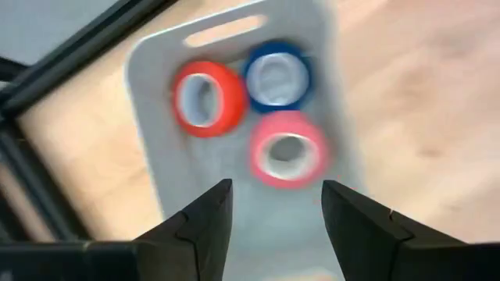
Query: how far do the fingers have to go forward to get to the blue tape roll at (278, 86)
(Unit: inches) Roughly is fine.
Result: About 5in
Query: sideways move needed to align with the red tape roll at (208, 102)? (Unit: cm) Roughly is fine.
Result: 5cm to the left
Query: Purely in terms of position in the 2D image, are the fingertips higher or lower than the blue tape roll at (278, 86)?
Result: Lower
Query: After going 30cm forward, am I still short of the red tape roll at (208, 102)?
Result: Nope
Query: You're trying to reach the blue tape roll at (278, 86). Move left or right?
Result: Right
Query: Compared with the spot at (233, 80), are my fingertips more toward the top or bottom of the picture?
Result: Bottom
